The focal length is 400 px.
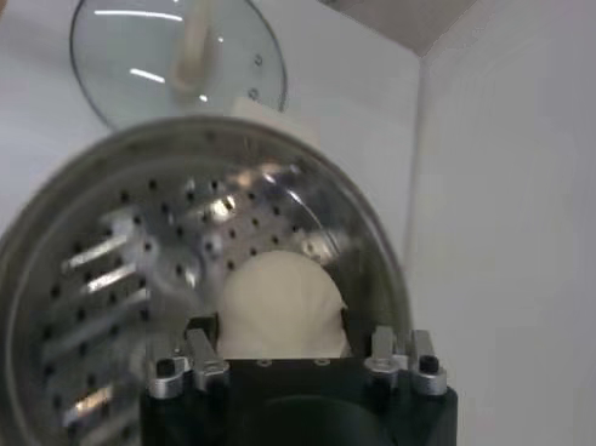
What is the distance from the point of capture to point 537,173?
0.495 metres

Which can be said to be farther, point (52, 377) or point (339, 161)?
point (339, 161)

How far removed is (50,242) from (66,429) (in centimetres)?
13.3

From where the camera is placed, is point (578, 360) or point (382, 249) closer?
point (382, 249)

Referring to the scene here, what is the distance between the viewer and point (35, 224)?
238 millimetres

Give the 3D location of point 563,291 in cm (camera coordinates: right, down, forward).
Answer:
(27.4, 7.1, 43.4)

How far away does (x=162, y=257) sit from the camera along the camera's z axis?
0.318m

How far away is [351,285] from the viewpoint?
1.169ft

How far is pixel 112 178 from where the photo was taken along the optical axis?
313 millimetres

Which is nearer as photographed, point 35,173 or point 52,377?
point 52,377

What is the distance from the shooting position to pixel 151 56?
0.507 metres

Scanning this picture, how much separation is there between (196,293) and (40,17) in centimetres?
41.1

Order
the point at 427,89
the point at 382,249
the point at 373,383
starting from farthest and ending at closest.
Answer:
the point at 427,89 > the point at 382,249 > the point at 373,383

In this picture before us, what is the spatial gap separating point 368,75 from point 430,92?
0.382 feet

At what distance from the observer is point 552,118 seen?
0.496 metres

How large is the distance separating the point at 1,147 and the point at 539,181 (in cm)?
61.5

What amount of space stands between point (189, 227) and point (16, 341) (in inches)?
5.87

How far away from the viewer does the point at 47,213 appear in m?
0.253

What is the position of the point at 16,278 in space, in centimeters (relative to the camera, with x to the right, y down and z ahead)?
(-18.8, 3.7, 24.9)

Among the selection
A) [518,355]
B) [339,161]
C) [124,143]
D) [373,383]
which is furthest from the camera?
[339,161]

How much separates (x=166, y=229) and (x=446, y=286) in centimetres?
39.9

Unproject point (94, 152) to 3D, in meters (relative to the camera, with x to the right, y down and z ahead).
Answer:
(-0.130, -0.045, 0.246)

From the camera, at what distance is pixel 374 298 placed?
0.339 m
